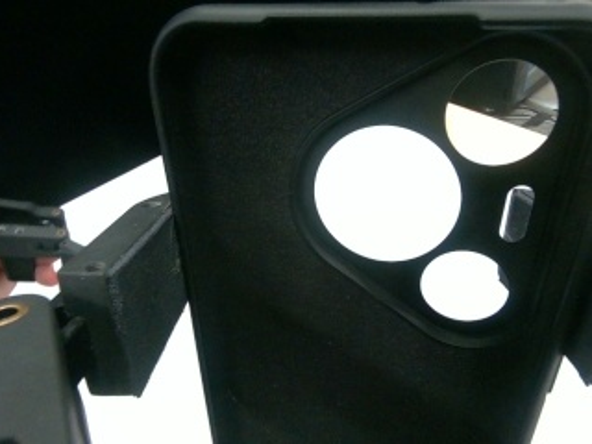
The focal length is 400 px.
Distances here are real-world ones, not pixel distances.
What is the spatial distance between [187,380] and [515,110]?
1682 mm

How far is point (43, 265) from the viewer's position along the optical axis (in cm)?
28.0

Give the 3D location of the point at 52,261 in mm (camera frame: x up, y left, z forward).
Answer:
(-27, 164, 279)

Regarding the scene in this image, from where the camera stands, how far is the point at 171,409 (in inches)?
11.05

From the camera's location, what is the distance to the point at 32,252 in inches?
10.54

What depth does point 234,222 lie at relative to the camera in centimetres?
7.5

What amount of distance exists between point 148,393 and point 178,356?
32 millimetres

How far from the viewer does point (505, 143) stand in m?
0.439

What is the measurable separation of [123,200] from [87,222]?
0.043 meters

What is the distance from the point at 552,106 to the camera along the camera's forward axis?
5.050ft

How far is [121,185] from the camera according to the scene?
492 millimetres

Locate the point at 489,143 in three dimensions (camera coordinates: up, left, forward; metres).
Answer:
(0.090, -0.221, 0.445)

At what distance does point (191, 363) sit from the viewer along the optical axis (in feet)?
0.996

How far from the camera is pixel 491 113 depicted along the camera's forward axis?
149.9 centimetres

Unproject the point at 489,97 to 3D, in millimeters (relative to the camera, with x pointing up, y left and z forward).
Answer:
(464, -719, 1448)
